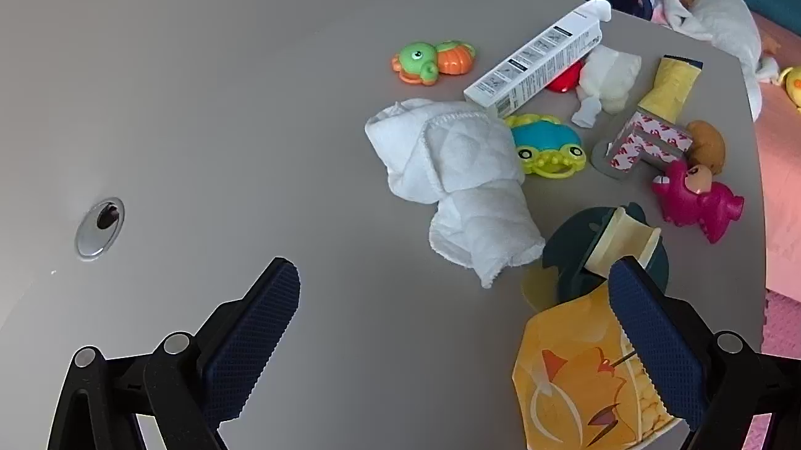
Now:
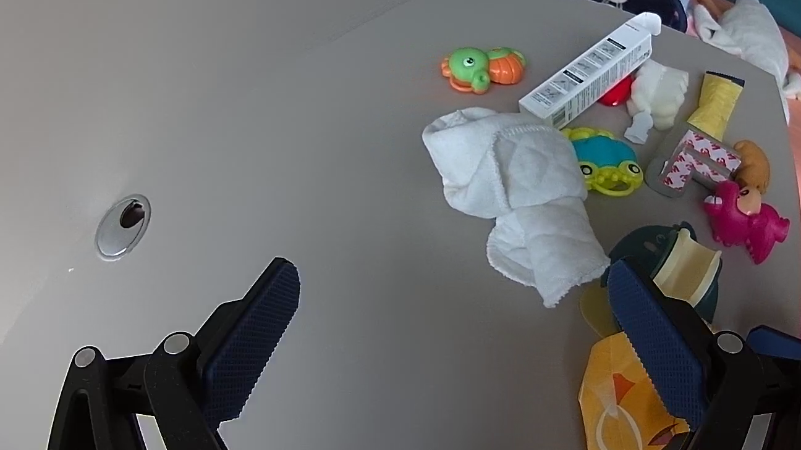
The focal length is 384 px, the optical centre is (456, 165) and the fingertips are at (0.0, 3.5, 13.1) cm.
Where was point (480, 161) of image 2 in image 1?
[413, 148]
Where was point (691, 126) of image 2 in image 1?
[640, 109]
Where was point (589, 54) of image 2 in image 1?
[535, 42]
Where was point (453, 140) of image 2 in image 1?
[390, 130]
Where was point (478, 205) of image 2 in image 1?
[414, 190]
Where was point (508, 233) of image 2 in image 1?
[449, 217]
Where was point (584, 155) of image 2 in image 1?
[524, 140]
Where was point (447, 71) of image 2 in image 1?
[397, 66]
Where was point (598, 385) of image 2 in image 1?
[529, 362]
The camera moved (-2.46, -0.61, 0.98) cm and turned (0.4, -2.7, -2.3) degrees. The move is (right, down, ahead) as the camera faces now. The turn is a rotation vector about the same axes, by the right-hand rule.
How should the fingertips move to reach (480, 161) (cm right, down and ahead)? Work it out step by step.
Same point in image 1: (413, 148)
Lens distortion: small
Corrected for the turn = (413, 148) rotated by (-0.4, 2.7, 2.3) degrees = (432, 149)
Disparity in x = 432 - 480 = -48 px
Pixels from centre = 432 - 456 = -24 px
Depth = (focal length * move right - pixels from centre * move ahead) / disparity = (384 * (-2.46) - (-24) * 0.98) / (-48) = (-944.64 - (-23.52)) / (-48) = -921.12 / (-48) = 19.2 cm
Right of the camera = (x - centre x) * depth / focal length = (480 - 456) * 19.2 / 384 = 1.2 cm
Down from the camera = (y - centre y) * depth / focal length = (161 - 165) * 19.2 / 384 = -0.2 cm
Offset = (right, down, depth) - fingertips = (1.2, -0.2, 19.2) - (0.0, 3.5, 13.1) = (1.2, -3.7, 6.1) cm
Between the fingers? no
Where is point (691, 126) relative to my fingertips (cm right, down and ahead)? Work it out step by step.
Same point in image 1: (640, 109)
Lens distortion: too large to triangulate
Depth: about 24.7 cm
Right of the camera: about 17.6 cm
Down from the camera: about -2.9 cm
Offset = (right, down, depth) - fingertips = (17.6, -2.9, 24.7) - (0.0, 3.5, 13.1) = (17.6, -6.4, 11.6) cm
Between the fingers? no
